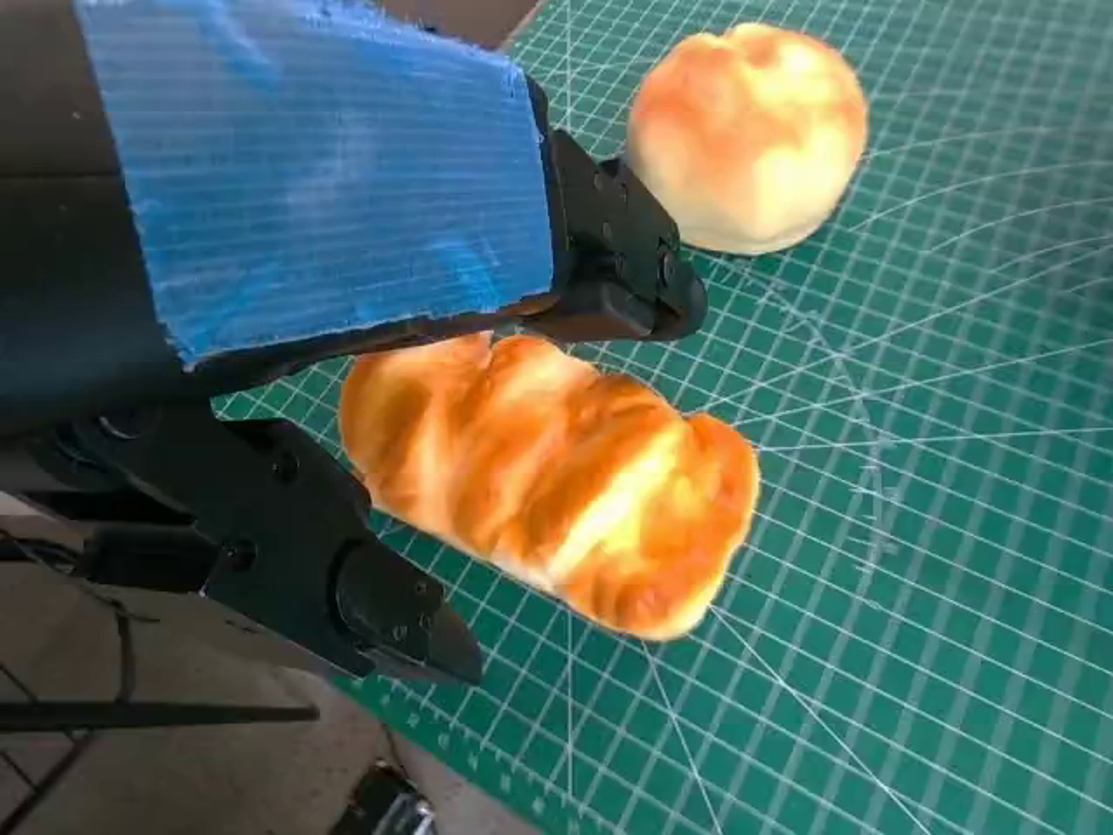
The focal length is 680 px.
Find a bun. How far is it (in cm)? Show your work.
Position in the image: (748, 131)
Edges: (626, 139), (866, 139)
Span in the image = 866 − 626 = 240 px
True span ≈ 7.4 cm
Depth = focal length × true span ÷ span in the image = 680 × 7.4 ÷ 240 = 21.0 cm
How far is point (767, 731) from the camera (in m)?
0.17
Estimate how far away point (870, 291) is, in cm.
21.7
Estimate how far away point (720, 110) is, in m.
0.20
